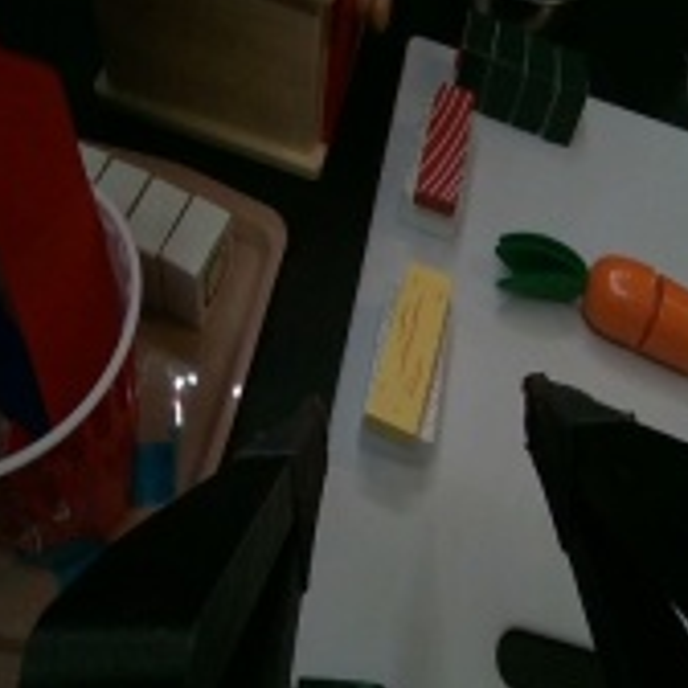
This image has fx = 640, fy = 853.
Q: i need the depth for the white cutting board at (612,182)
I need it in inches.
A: 17.0 inches
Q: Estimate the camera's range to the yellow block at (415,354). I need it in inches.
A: 12.5 inches
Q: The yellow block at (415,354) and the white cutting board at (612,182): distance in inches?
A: 8.3 inches
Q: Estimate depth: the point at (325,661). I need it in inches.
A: 11.3 inches
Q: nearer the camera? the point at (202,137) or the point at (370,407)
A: The point at (370,407)
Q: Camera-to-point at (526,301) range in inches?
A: 15.0 inches
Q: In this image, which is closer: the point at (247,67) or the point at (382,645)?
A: The point at (382,645)
